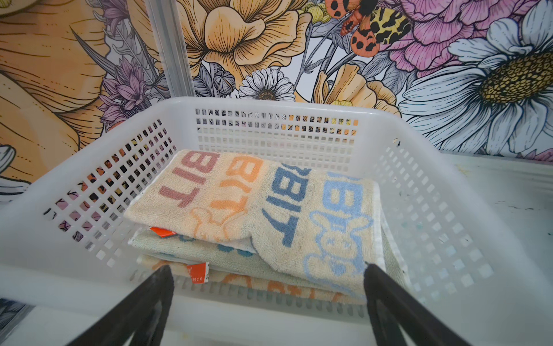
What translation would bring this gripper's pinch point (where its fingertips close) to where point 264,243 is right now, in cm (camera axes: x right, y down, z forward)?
(-0.4, 1.2, 7.6)

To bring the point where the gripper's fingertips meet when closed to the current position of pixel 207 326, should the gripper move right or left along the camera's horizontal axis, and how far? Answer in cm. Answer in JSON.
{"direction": "left", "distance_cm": 2.7}

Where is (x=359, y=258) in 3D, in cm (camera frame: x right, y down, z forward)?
(7.8, 7.4, 16.8)

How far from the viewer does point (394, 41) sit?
13.46 inches

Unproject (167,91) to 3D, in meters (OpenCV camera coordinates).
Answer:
(-0.217, -0.150, 0.414)

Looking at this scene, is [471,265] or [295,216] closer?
[471,265]

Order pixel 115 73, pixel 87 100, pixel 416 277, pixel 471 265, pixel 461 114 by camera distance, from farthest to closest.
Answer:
pixel 461 114, pixel 115 73, pixel 87 100, pixel 416 277, pixel 471 265

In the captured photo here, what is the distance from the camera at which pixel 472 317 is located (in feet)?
0.404

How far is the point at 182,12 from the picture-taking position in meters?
0.377

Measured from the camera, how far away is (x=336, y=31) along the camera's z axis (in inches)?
13.79

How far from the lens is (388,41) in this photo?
0.344 m

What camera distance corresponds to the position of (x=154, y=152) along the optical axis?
26.5 cm

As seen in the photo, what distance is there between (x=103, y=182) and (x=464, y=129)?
0.611 meters

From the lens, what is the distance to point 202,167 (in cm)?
24.6

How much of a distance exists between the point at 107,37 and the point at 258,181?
294 mm

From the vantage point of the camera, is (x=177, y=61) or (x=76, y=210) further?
(x=177, y=61)

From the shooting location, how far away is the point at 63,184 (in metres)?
0.165

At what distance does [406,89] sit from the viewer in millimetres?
380

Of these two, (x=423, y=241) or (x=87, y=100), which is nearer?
(x=423, y=241)

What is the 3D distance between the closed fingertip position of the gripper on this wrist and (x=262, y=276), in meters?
0.090

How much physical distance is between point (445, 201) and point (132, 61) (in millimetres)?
452

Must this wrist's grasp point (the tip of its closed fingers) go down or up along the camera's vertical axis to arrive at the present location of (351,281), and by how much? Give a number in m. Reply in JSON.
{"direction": "down", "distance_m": 0.034}

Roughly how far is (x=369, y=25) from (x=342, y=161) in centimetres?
23.0

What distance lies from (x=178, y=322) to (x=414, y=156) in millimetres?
245

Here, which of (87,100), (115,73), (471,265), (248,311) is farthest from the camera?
(115,73)

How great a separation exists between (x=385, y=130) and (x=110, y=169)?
33.3 cm

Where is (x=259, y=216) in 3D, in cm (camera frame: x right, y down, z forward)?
(-1.0, 4.5, 18.6)
